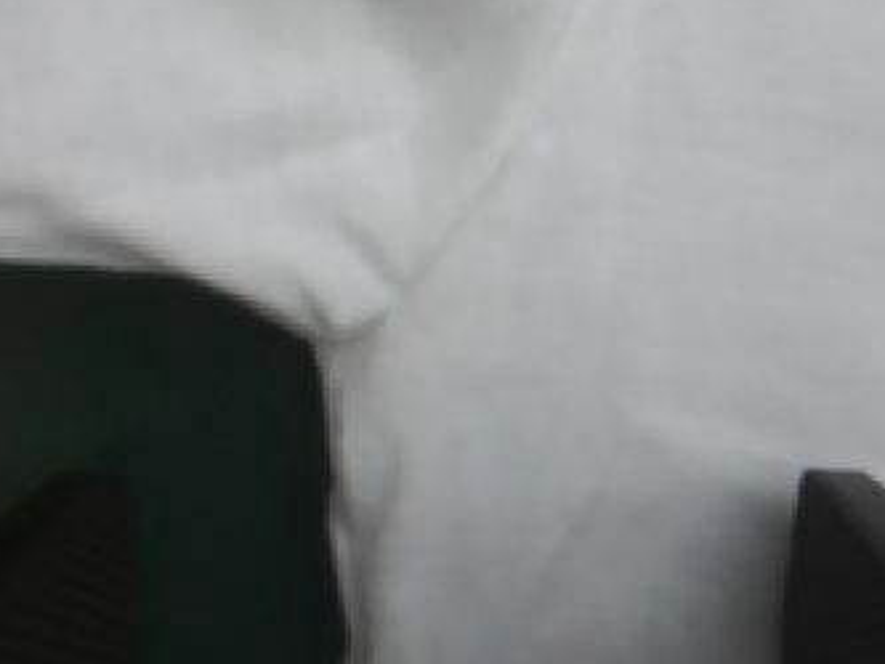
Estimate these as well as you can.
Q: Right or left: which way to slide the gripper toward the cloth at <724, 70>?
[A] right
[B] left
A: A
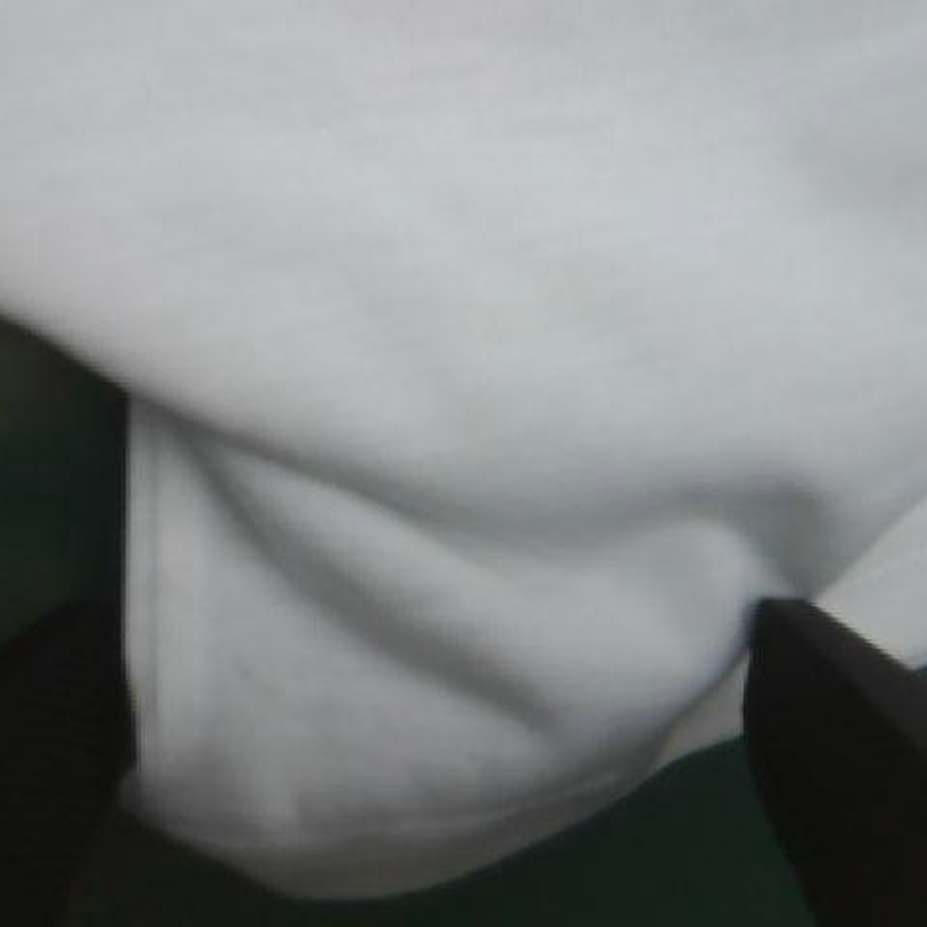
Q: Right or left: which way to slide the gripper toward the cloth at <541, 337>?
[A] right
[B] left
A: A
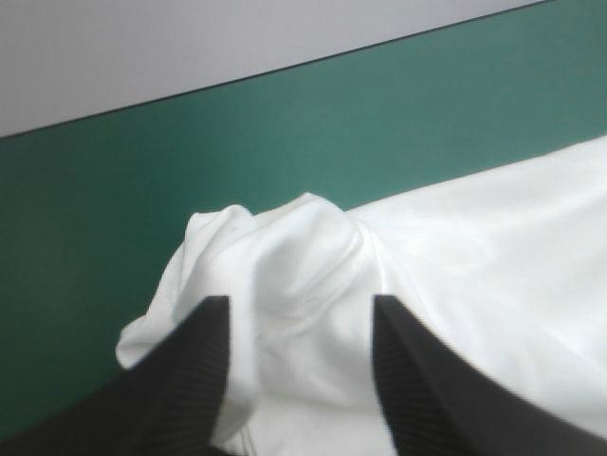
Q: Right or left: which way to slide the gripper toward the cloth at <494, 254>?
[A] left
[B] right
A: B
